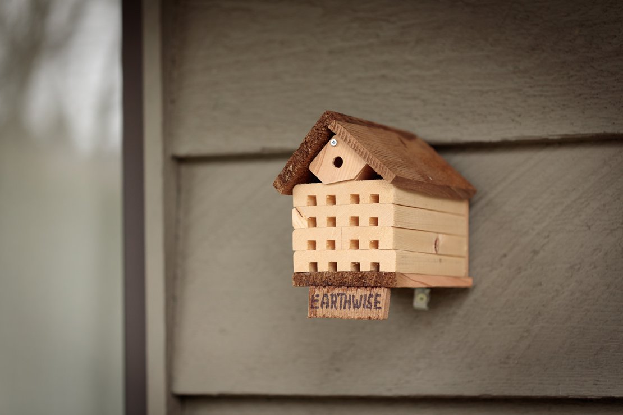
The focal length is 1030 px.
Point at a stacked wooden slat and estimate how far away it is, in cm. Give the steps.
Pixel: (378, 229)
Opposite edges: (292, 222), (466, 238)
Size in pixels = sqrt((466 - 292)^2 + (238 - 222)^2) = 175 px
Real size: about 16.6 cm
Distance = focal length * real size / size in pixels = 1030 * 16.6 / 175 = 97.7 cm
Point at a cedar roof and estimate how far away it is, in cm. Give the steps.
Pixel: (379, 154)
Opposite edges: (301, 144), (475, 189)
Size in pixels = sqrt((475 - 301)^2 + (189 - 144)^2) = 180 px
Real size: about 17.2 cm
Distance = focal length * real size / size in pixels = 1030 * 17.2 / 180 = 98.4 cm
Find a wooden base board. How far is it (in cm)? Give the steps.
Pixel: (378, 279)
Opposite edges: (292, 278), (471, 282)
Size in pixels = sqrt((471 - 292)^2 + (282 - 278)^2) = 179 px
Real size: about 16.7 cm
Distance = focal length * real size / size in pixels = 1030 * 16.7 / 179 = 96.1 cm
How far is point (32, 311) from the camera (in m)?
1.201
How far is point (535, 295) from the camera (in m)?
1.063
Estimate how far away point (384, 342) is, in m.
1.101
